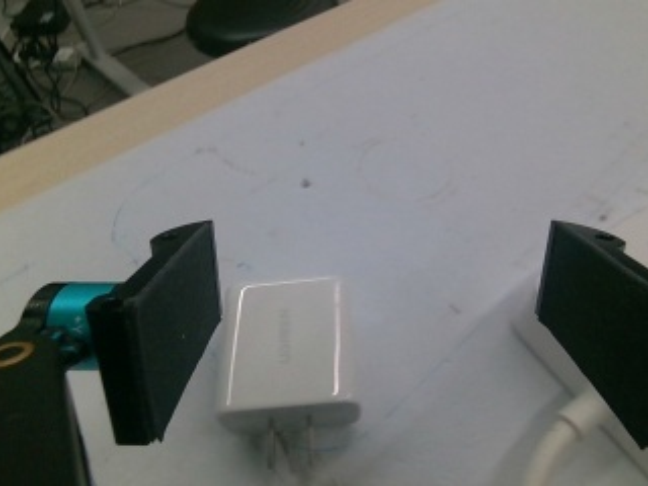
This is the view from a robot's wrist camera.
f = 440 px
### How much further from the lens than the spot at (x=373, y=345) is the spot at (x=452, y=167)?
6.0 cm

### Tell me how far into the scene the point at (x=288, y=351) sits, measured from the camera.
14.8 cm

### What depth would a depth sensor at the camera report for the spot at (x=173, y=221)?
22.5 cm

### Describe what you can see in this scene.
A white plug-in charger lies on a pale work surface between two black gripper fingers. Part of another white object with a white cable is at the right edge. Beyond the table's light wood-coloured edge, there are tangled cables and a dark round seat in the background.

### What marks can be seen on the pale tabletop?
It has faint scribbled lines and a few small dark spots.

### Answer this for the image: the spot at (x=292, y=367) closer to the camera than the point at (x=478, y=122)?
yes

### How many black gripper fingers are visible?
Two black gripper fingers are visible.

